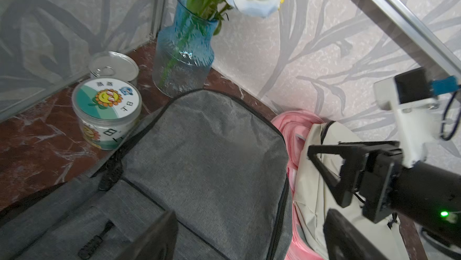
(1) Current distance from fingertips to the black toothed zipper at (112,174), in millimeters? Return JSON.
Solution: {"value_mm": 264}
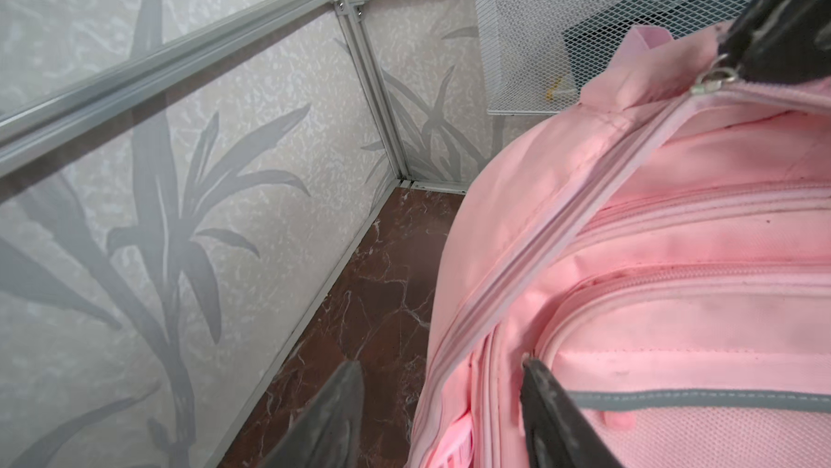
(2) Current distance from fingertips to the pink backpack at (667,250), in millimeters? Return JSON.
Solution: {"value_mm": 110}
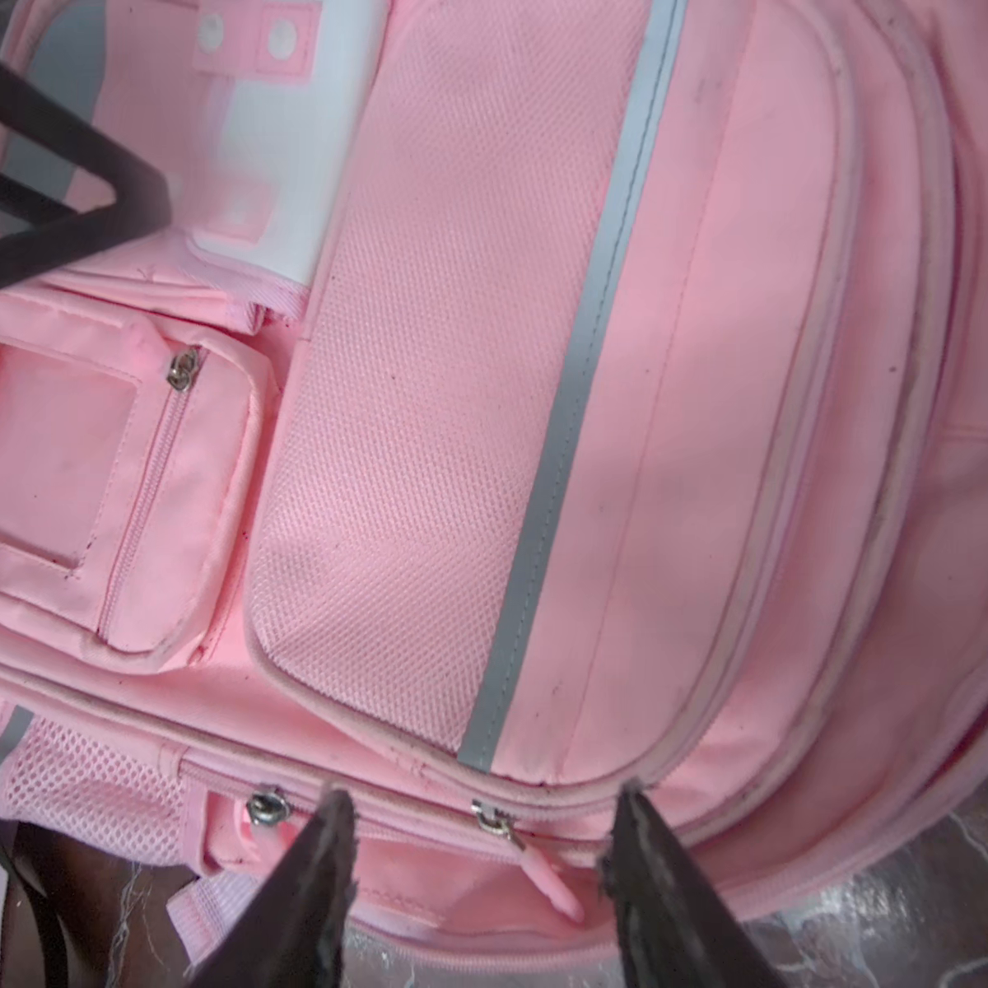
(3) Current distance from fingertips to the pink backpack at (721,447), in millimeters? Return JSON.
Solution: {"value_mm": 97}
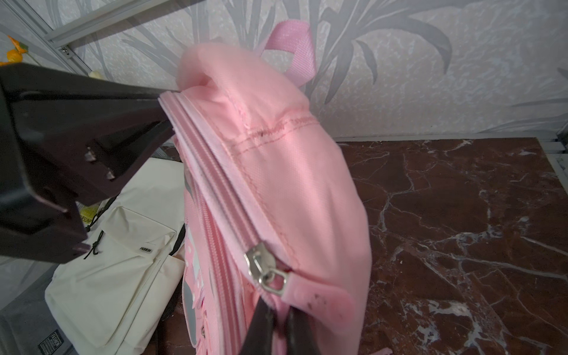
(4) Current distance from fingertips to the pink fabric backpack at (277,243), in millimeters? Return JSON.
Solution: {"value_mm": 35}
